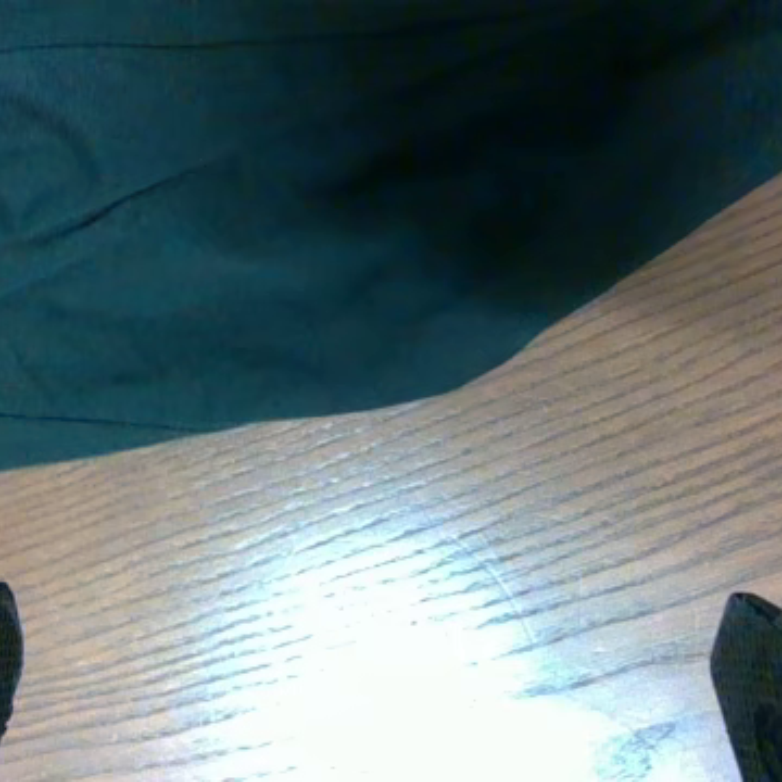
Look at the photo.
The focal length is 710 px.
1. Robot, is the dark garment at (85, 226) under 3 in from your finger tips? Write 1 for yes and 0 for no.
0
